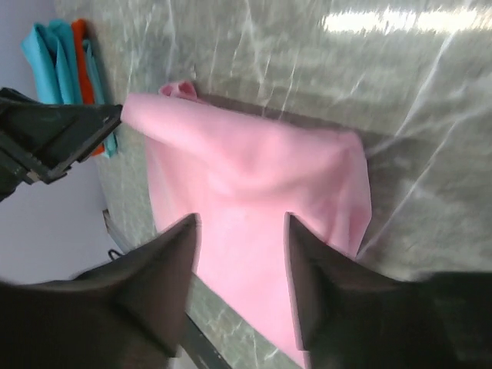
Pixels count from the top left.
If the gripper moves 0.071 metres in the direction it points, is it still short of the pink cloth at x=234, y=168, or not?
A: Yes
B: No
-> B
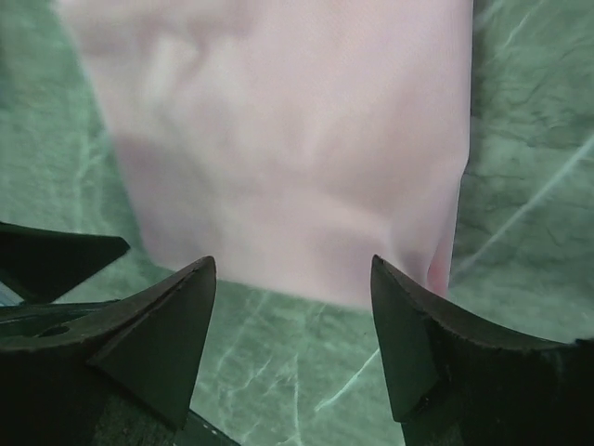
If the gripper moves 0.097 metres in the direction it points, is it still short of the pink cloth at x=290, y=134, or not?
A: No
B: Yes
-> A
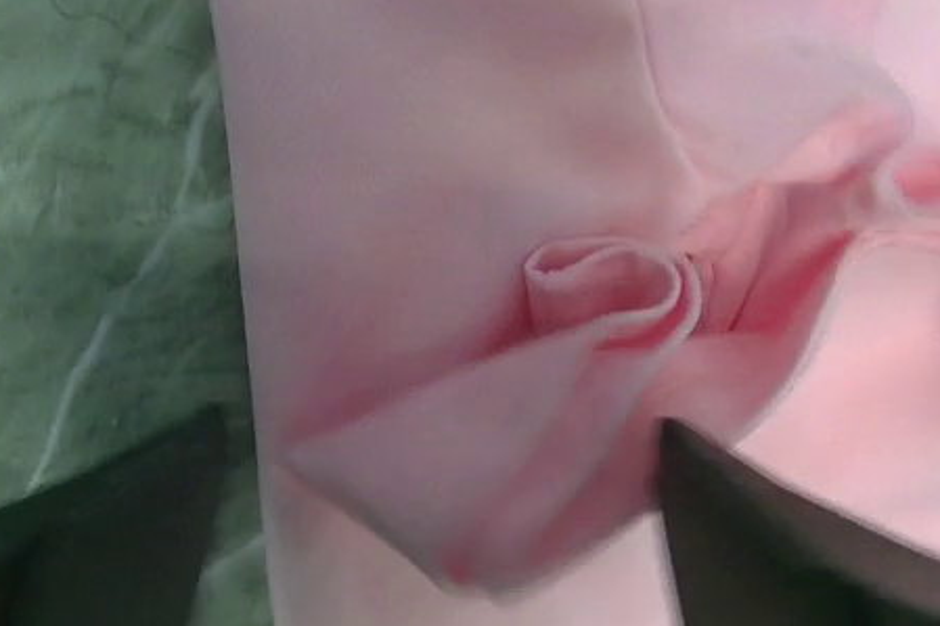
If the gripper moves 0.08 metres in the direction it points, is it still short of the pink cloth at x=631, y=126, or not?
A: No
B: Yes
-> A
